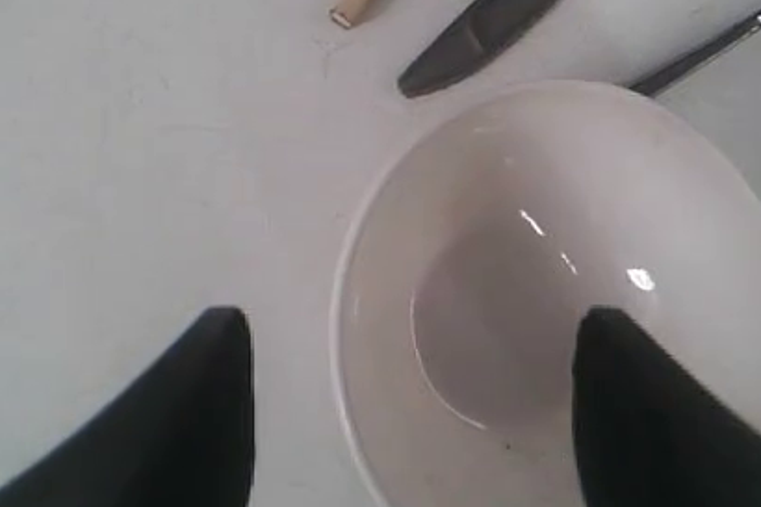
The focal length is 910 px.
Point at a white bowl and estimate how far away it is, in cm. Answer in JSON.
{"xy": [565, 197], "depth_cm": 24.5}
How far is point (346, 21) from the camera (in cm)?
25.9
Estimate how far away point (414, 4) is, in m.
0.268
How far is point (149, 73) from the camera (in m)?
0.241
